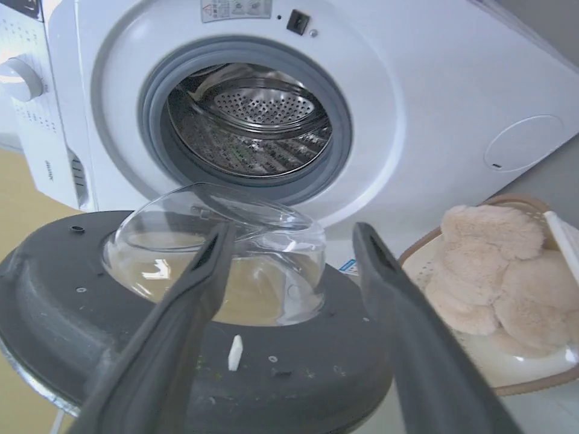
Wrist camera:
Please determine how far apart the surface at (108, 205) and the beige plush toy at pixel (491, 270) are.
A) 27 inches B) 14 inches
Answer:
A
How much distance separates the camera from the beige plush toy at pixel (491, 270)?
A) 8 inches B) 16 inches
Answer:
B
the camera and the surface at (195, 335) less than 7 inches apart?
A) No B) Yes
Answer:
B
